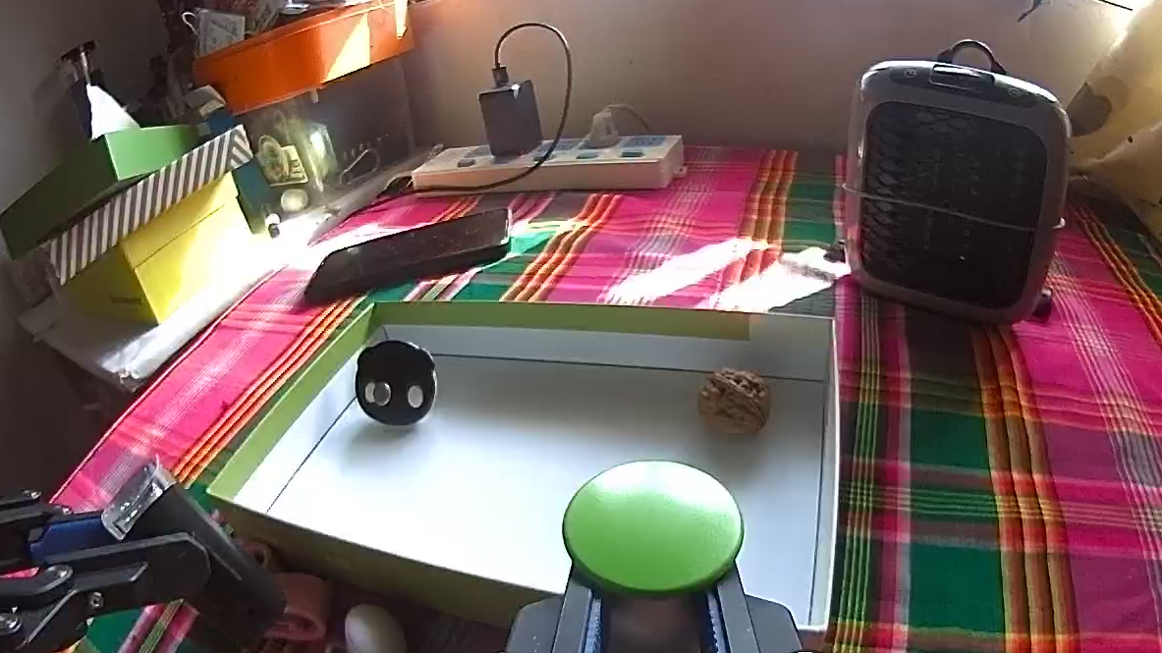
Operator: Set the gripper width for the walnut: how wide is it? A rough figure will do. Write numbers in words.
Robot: One inch.
